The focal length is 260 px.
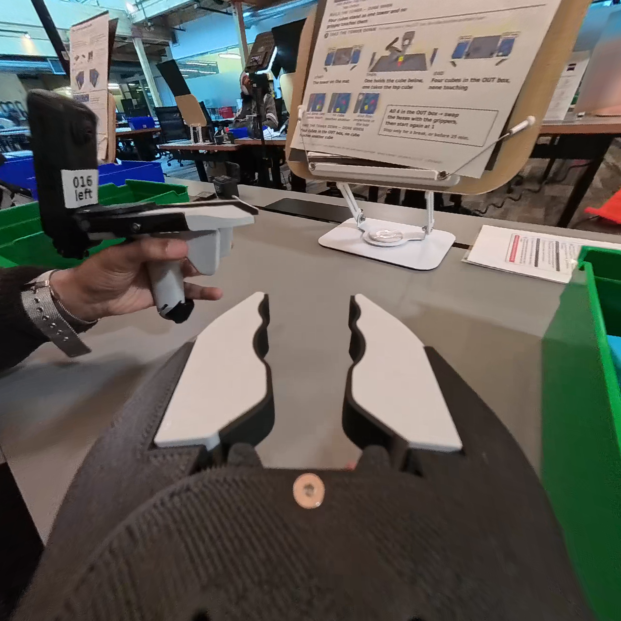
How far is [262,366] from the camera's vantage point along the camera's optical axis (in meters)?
0.084

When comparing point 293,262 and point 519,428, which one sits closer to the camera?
point 519,428

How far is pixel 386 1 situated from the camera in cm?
32.5

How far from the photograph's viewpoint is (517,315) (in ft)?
1.049

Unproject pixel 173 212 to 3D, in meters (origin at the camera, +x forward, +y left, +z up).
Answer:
(0.209, 0.110, 0.078)

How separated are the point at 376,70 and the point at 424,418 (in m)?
0.436

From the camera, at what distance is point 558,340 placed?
23.0 cm

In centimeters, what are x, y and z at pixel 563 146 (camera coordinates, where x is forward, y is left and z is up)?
(122.9, -119.3, 77.3)

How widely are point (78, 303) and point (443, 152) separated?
1.416ft

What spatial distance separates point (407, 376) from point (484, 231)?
1.821ft

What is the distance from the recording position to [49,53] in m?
4.700

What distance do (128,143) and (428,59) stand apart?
499.8cm

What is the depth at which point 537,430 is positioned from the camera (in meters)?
0.213

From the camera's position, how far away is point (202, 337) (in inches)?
3.76

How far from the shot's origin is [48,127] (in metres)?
0.193

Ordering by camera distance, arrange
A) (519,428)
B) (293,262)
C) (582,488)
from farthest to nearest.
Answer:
(293,262) → (519,428) → (582,488)

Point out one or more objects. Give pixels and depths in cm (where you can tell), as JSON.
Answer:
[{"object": "cyan cube", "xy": [615, 349]}, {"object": "instruction sheet", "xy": [403, 84], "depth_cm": 32.2}]

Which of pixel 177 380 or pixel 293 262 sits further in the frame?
pixel 293 262
